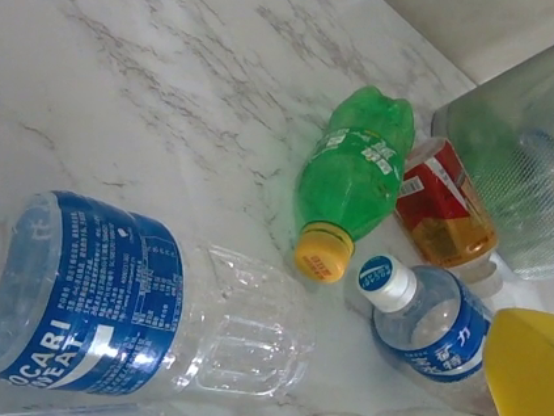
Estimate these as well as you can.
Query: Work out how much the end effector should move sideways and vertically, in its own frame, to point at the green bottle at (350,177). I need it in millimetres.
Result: 72 millimetres right, 80 millimetres down
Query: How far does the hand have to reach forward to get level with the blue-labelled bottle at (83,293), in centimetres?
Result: 4.2 centimetres
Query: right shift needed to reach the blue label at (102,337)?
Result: no
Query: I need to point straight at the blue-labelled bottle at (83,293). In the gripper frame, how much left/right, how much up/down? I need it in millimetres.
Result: 42 millimetres left, 30 millimetres down
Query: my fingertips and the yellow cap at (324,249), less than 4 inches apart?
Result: no
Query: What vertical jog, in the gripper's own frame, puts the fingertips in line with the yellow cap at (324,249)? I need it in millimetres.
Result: 101 millimetres down
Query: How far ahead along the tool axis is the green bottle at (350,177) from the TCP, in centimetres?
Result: 19.7 centimetres
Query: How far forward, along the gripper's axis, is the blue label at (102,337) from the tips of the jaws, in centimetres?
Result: 3.9 centimetres
